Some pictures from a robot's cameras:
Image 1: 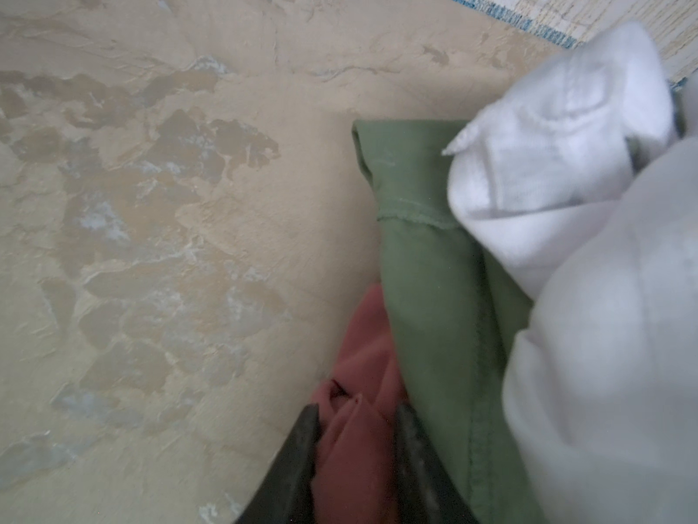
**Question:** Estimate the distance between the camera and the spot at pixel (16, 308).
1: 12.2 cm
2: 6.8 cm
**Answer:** 1

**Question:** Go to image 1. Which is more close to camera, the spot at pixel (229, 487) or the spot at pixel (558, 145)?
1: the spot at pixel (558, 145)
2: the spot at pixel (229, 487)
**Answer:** 1

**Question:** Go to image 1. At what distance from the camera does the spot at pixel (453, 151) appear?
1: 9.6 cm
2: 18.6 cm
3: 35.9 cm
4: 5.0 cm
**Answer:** 1

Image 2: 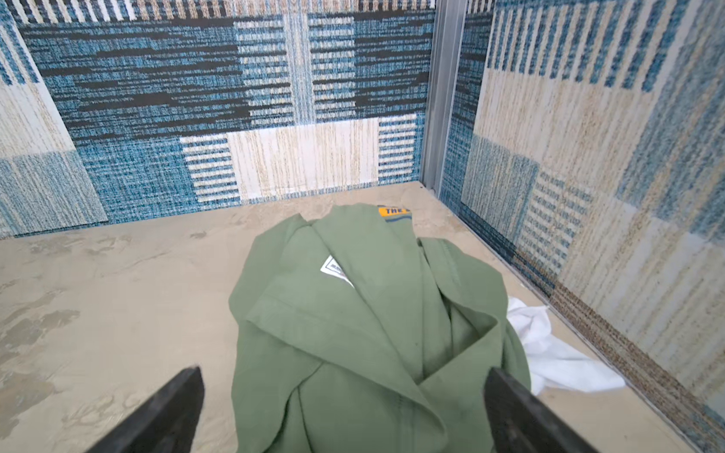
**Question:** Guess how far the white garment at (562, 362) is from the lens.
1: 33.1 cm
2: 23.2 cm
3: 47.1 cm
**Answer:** 2

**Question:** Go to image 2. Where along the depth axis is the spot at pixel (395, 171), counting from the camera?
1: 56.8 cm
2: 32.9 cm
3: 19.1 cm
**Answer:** 1

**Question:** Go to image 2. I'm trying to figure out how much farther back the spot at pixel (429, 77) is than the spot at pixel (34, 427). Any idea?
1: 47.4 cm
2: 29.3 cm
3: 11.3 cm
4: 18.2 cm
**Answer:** 2

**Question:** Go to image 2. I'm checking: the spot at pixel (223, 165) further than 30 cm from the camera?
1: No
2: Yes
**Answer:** 2

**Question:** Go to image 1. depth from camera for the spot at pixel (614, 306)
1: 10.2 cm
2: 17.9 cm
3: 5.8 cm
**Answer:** 3

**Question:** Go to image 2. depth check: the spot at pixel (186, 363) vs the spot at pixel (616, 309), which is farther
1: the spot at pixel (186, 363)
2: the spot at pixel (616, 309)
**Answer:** 2

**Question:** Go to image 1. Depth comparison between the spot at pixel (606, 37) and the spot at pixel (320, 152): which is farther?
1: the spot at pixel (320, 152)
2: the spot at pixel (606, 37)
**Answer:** 1

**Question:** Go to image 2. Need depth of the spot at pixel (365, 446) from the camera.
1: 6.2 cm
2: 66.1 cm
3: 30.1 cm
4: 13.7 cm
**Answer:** 4

